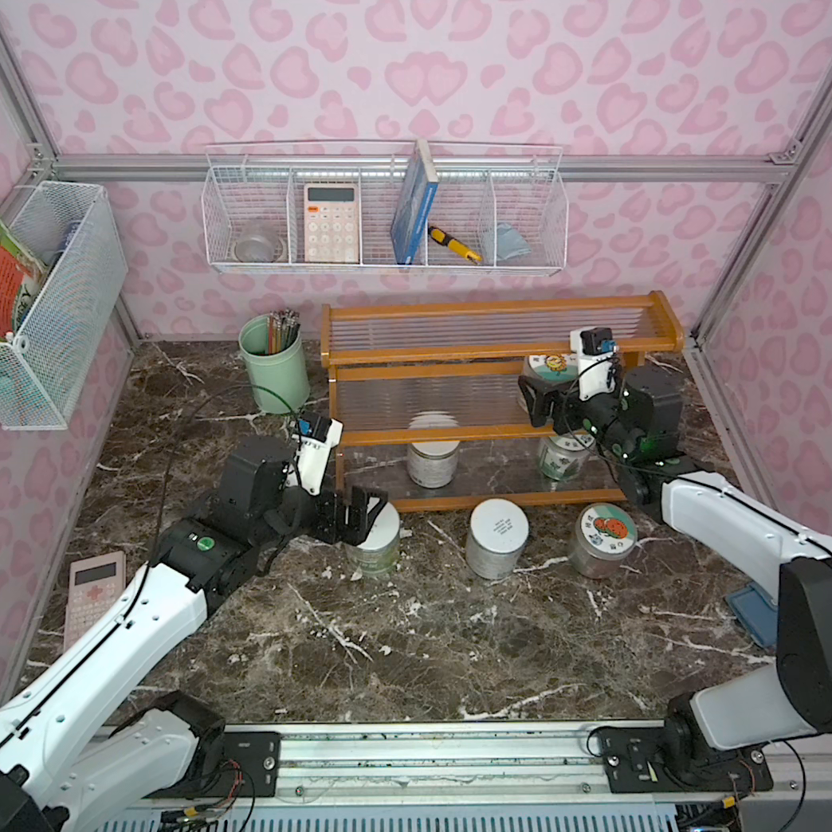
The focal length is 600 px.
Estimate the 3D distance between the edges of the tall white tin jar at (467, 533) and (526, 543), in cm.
8.4
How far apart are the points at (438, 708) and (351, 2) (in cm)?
96.1
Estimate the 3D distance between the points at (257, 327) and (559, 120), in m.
0.61
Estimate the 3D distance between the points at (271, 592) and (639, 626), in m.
0.54
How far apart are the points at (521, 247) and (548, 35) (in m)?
0.31
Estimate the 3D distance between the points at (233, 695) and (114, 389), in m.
0.67
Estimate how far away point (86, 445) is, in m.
1.11
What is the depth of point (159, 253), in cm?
111.7
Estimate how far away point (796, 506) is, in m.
1.01
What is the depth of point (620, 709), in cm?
79.0
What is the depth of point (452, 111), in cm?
93.0
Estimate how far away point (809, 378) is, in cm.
97.7
